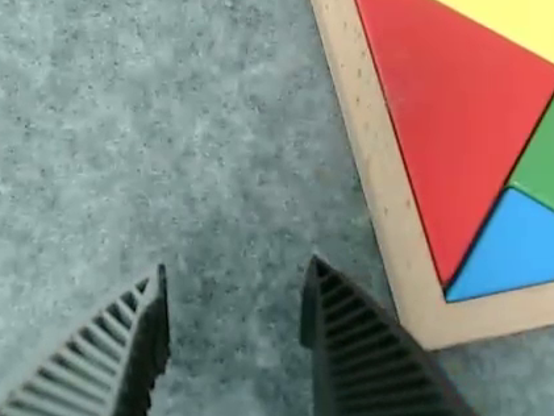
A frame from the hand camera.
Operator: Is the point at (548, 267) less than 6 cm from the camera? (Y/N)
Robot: N.
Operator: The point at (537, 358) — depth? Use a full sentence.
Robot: The camera sees the point at (537, 358) at a depth of 14.5 cm.
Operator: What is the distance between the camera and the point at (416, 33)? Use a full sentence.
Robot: The distance from the camera to the point at (416, 33) is 15.8 cm.
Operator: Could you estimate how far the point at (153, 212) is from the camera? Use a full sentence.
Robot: The depth of the point at (153, 212) is 15.3 cm.
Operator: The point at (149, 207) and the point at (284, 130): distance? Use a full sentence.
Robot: Between the point at (149, 207) and the point at (284, 130), the distance is 4.1 cm.
